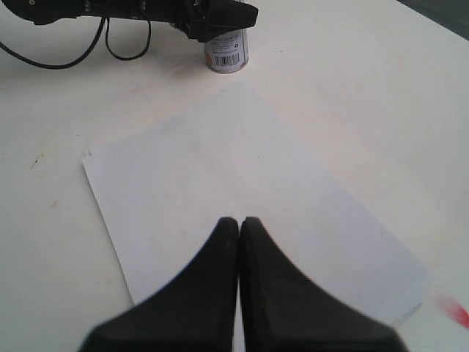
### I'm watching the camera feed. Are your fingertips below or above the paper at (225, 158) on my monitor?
below

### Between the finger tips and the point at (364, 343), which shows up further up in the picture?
the finger tips

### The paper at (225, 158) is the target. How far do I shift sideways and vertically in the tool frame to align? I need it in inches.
left 0.3 in, down 2.4 in

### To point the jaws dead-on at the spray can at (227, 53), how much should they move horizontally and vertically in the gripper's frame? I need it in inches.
left 0.2 in, up 1.7 in

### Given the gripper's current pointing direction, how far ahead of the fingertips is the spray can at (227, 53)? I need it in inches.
roughly 14.8 in

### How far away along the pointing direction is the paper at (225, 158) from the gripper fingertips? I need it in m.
roughly 0.273 m

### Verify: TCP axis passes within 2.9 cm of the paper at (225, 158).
no

